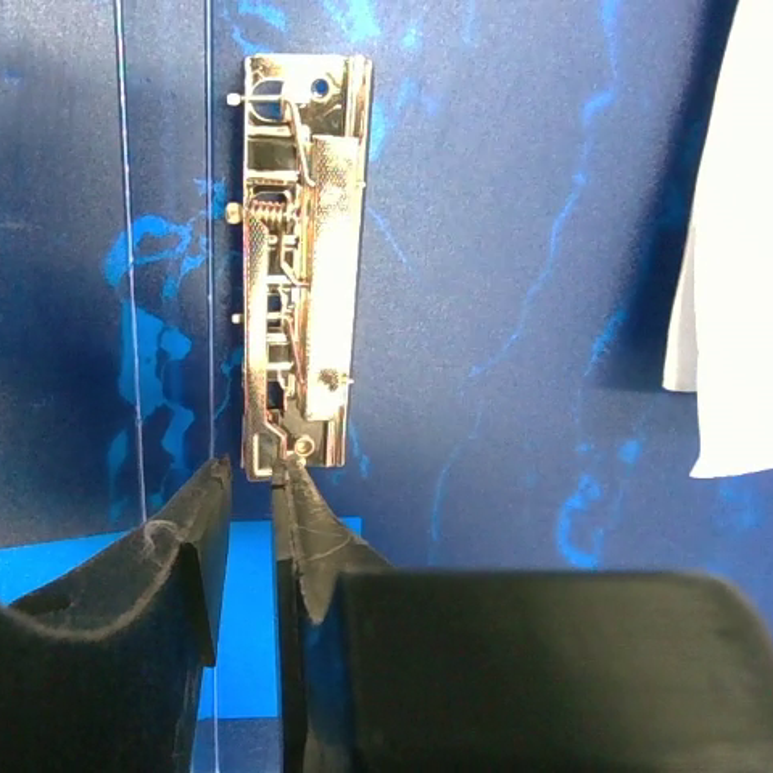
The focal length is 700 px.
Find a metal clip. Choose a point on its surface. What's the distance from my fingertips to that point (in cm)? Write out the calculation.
Where the fingertips would meet: pixel (246, 476), depth ≈ 14.9 cm
Metal clip: pixel (308, 92), depth ≈ 15.1 cm
Forward = object depth − fingertip depth = 15.1 − 14.9 = 0.2 cm
Right of the fingertips ≈ 1.3 cm
Down from the fingertips ≈ -8.3 cm
Distance = √(forward² + right² + down²) = √(0.2² + 1.3² + (-8.3)²) = 8.4 cm
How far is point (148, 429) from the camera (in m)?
0.18
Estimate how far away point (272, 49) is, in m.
0.15
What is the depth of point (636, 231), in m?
0.18
